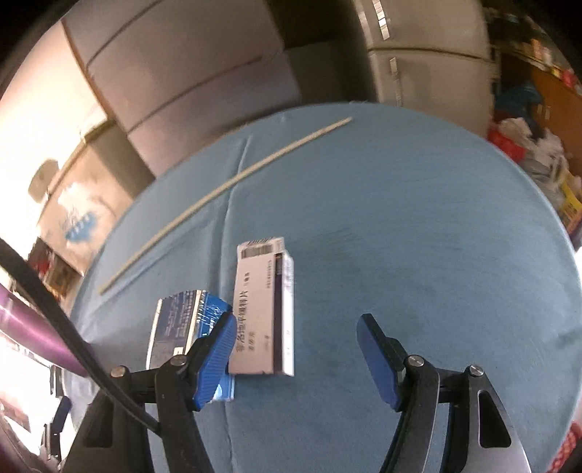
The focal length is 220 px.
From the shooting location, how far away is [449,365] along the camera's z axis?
112mm

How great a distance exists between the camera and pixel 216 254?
0.794 feet

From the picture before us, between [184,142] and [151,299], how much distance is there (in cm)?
56.0

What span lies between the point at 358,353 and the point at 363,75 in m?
0.83

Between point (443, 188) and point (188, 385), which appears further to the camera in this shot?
point (443, 188)

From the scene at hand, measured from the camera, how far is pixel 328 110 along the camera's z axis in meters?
0.41

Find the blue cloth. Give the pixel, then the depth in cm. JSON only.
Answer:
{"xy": [436, 255], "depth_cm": 16.3}

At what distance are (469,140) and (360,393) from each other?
0.38 metres

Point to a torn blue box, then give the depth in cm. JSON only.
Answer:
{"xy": [185, 327], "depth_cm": 15.0}

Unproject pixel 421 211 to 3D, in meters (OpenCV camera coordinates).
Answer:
(0.125, -0.044, 0.193)

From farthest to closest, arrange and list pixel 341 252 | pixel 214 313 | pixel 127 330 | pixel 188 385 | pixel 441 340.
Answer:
1. pixel 127 330
2. pixel 341 252
3. pixel 214 313
4. pixel 441 340
5. pixel 188 385

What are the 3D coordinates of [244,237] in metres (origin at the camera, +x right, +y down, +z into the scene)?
(-0.056, -0.021, 0.243)

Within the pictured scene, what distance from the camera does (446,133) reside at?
261 mm

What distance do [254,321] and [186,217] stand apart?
23.1 centimetres

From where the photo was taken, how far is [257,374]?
152mm

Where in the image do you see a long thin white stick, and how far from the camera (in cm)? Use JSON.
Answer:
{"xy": [222, 189], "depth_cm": 32.1}

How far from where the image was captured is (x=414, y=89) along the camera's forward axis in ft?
1.53

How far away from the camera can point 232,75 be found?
435mm

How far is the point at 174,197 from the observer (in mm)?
376

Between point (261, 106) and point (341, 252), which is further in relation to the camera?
point (261, 106)
